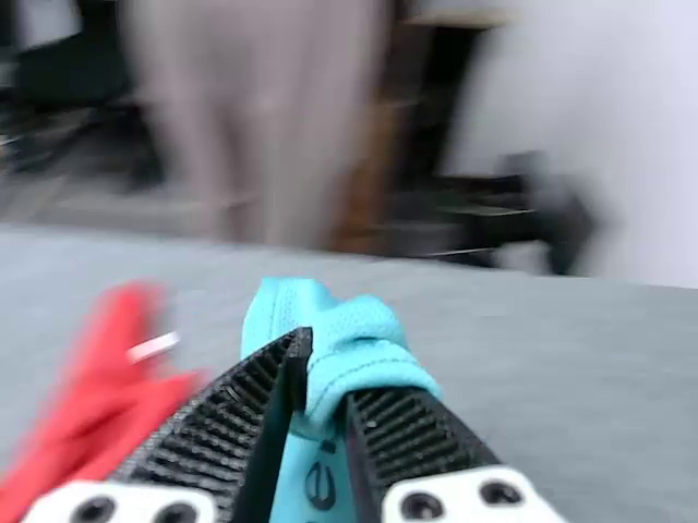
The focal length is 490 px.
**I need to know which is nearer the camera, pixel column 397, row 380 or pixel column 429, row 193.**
pixel column 397, row 380

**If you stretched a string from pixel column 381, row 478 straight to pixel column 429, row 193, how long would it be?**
178.5 cm

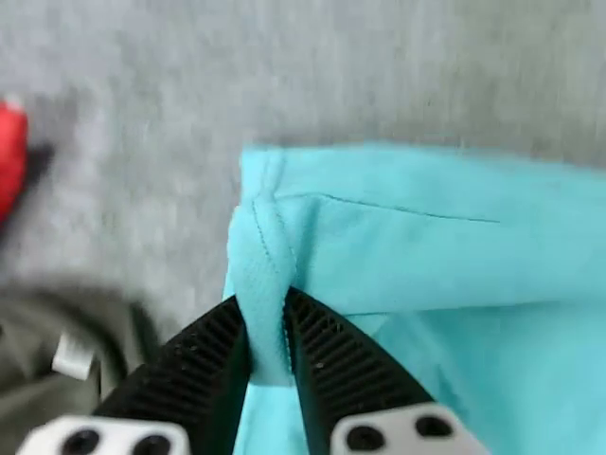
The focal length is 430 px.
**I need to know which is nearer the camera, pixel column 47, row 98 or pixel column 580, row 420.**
pixel column 580, row 420

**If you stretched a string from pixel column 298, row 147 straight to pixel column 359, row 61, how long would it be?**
4.6 cm

